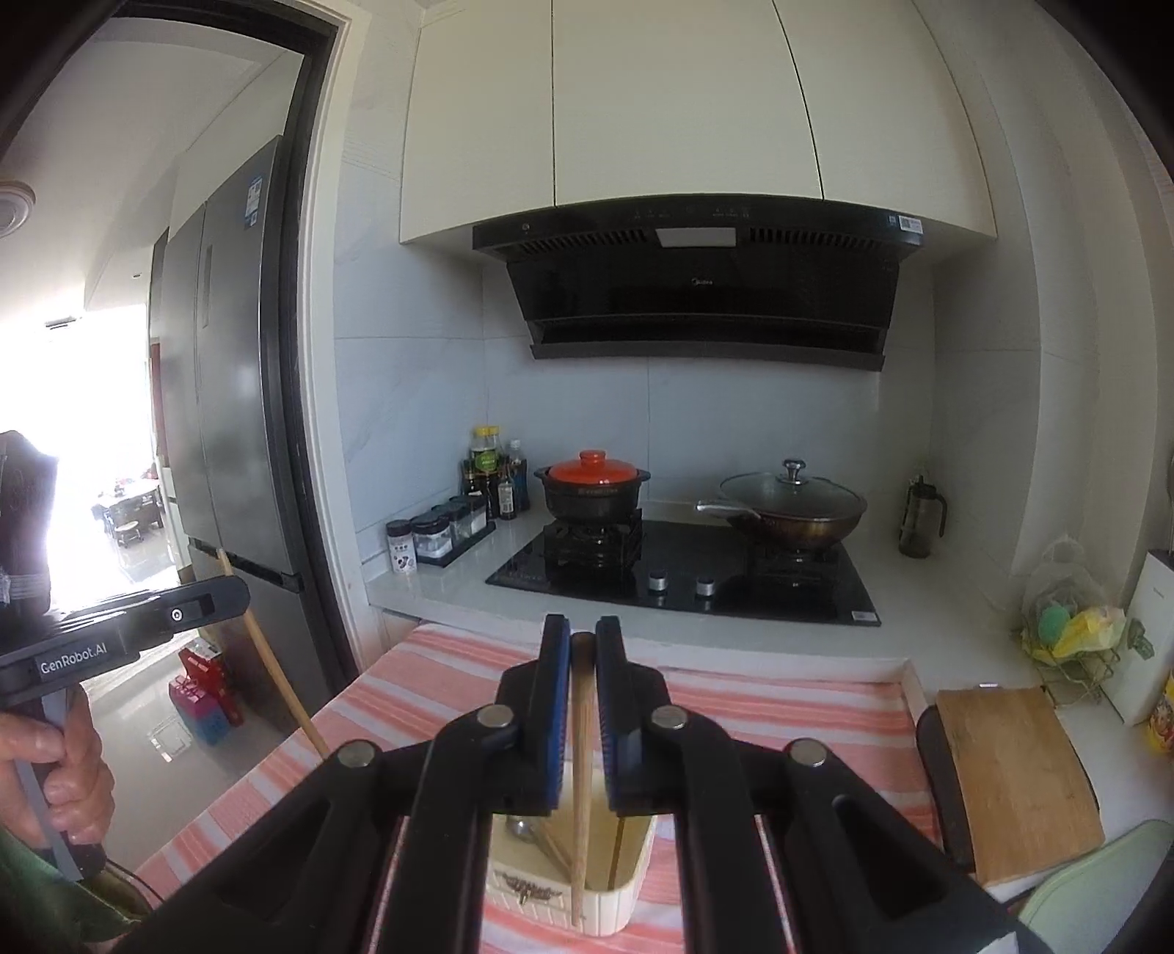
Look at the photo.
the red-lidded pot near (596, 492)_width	22 centimetres
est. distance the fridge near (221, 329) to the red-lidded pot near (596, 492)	99 centimetres
